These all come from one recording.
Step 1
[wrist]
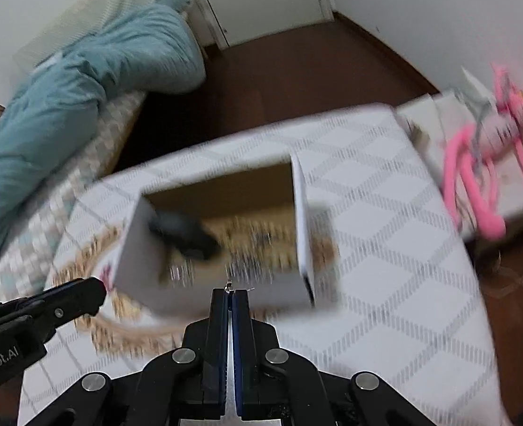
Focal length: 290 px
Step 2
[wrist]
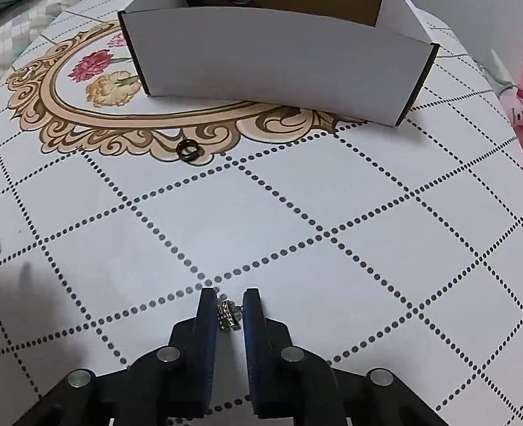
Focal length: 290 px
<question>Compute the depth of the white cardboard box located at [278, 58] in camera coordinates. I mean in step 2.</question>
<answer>About 14.7 cm.</answer>
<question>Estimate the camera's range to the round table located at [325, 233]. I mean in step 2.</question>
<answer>About 14.5 cm.</answer>
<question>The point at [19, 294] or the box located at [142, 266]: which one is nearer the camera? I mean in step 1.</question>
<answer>The box located at [142, 266].</answer>
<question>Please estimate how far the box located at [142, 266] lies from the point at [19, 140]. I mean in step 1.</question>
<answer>About 43.6 cm.</answer>
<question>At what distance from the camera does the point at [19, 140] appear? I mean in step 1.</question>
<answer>About 41.9 cm.</answer>
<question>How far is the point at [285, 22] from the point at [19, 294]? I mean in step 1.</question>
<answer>About 227.8 cm.</answer>
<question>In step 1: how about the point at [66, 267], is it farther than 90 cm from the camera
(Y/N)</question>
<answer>N.</answer>
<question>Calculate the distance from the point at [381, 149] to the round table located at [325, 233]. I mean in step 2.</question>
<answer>About 7.2 cm.</answer>
